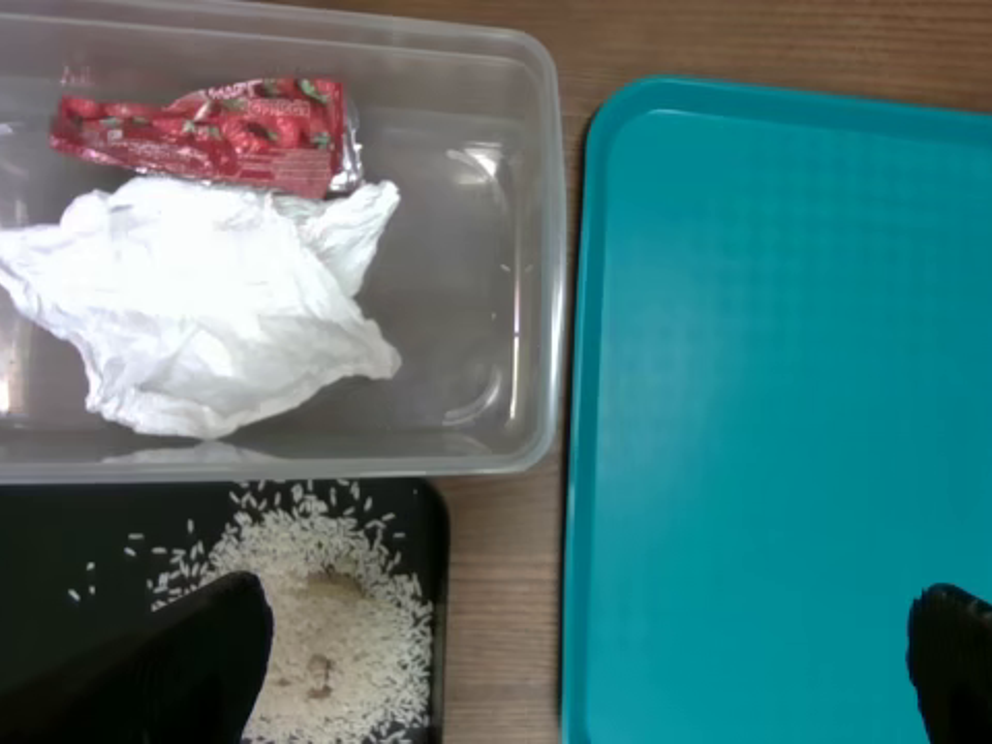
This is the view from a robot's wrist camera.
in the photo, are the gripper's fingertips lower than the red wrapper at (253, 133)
yes
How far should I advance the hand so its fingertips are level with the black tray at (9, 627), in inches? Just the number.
6.8
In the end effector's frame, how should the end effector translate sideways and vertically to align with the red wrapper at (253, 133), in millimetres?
left by 165, then up by 34
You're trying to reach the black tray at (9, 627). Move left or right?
left
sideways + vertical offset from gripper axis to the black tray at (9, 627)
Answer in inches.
left by 11.5, then down by 7.4
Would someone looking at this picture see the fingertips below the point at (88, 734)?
no
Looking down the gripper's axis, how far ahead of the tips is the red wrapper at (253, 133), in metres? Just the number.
0.273
